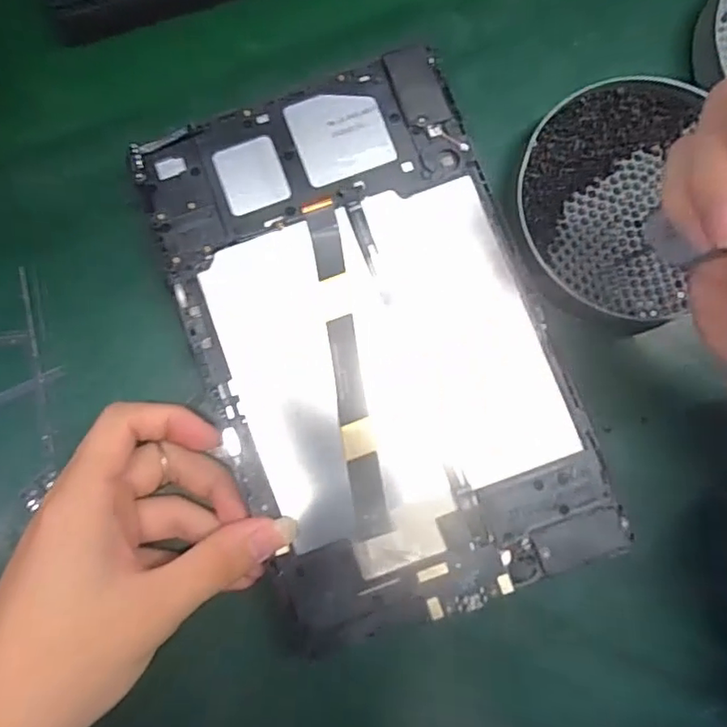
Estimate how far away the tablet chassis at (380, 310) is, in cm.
26.0
